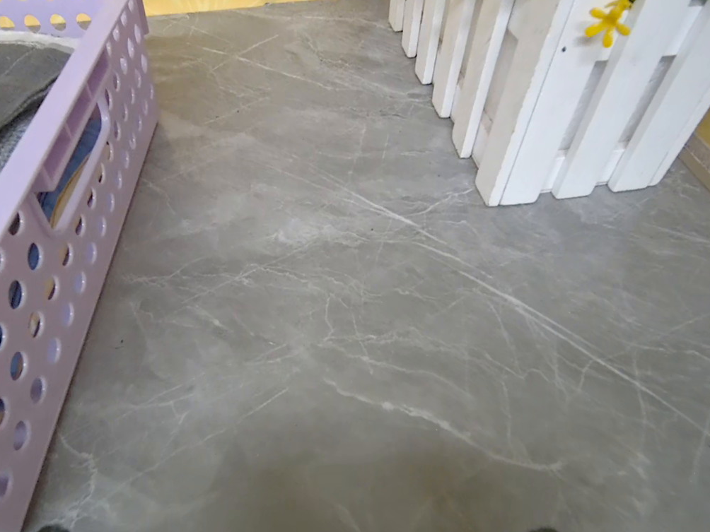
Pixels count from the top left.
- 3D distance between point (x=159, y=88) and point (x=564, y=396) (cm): 29.1
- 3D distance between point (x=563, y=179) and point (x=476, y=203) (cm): 4.1
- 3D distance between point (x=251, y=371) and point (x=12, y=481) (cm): 8.8
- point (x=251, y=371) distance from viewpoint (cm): 18.8
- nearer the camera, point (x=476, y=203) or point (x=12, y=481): point (x=12, y=481)
